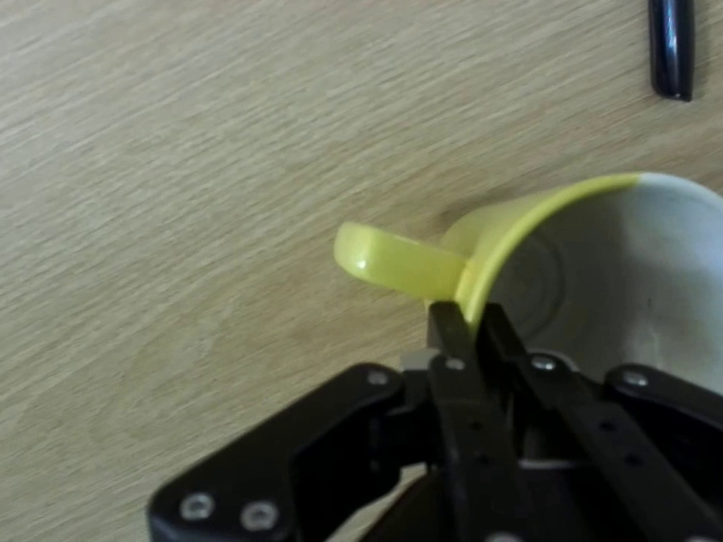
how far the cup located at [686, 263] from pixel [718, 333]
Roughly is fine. 25 millimeters
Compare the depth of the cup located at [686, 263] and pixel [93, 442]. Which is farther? pixel [93, 442]
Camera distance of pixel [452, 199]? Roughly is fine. 250 millimeters
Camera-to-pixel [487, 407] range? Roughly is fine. 103 millimeters
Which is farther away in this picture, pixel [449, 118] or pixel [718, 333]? pixel [449, 118]
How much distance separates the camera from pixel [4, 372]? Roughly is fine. 251 millimeters
